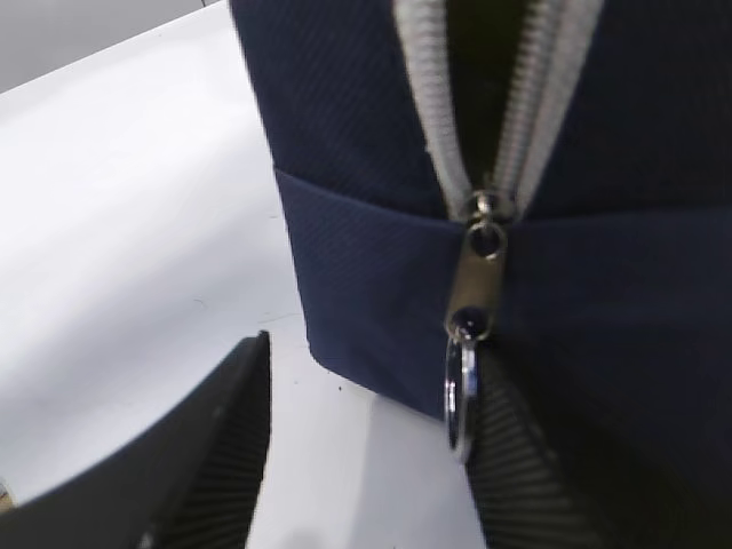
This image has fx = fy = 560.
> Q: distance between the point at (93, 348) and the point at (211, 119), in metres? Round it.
I get 0.20 m.
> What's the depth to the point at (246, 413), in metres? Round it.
It's about 0.10 m away.
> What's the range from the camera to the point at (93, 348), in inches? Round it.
9 in, roughly.
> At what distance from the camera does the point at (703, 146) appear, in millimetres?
Looks like 77 mm.
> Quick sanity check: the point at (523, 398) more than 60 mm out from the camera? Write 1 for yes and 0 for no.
1
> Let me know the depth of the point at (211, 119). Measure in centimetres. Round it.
Around 39 cm.
